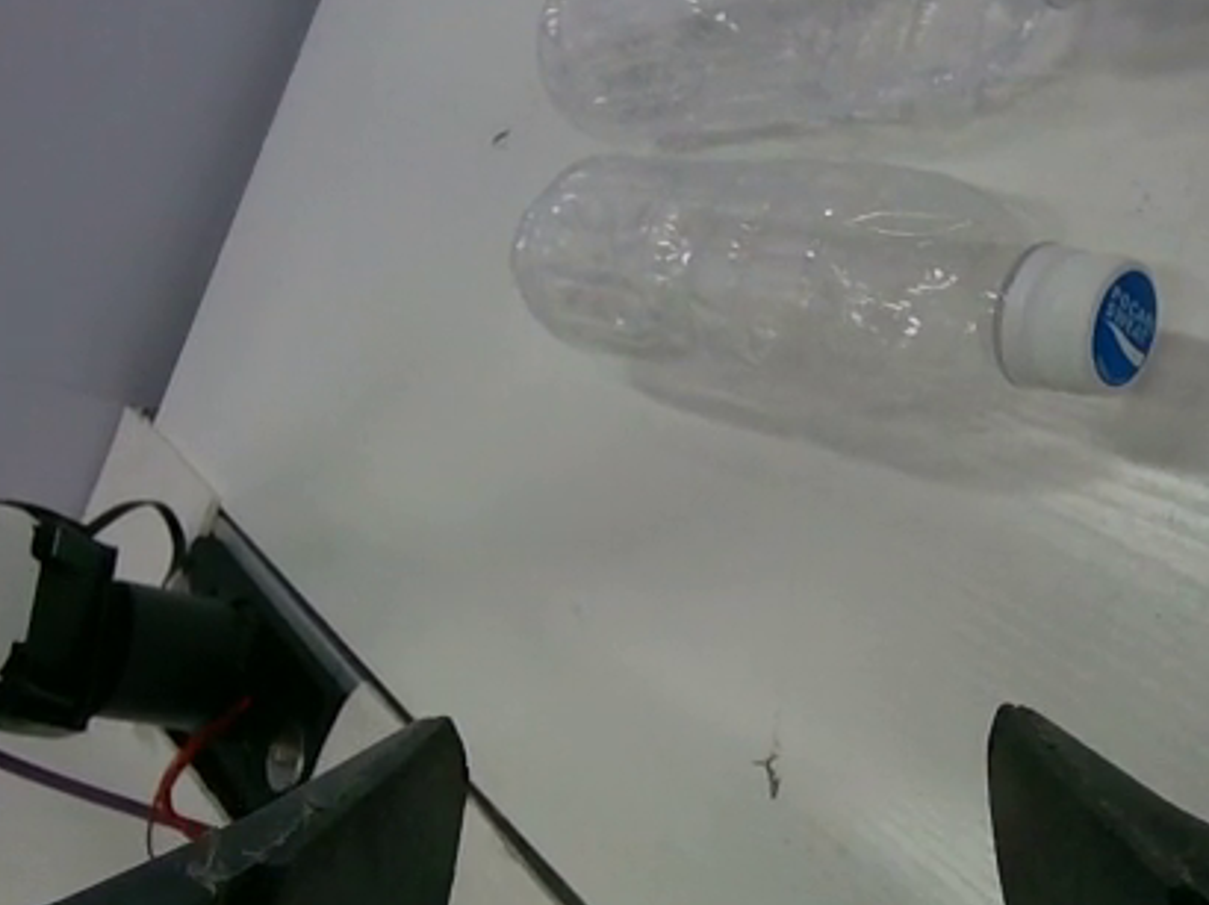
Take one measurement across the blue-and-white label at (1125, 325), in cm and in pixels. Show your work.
Physical size: about 2.4 cm
Edges: (1112, 385), (1138, 270)
Size in the image = sqrt((1138 - 1112)^2 + (385 - 270)^2) = 118 px
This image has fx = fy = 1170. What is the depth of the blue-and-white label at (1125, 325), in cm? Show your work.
Distance from the camera = focal length * physical size / size in the image = 1170 * 2.4 / 118 = 23.8 cm
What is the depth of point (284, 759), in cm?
51.0
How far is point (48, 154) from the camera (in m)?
0.666
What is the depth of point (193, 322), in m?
0.718
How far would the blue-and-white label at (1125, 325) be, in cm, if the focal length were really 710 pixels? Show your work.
Distance from the camera = focal length * physical size / size in the image = 710 * 2.4 / 118 = 14.4 cm
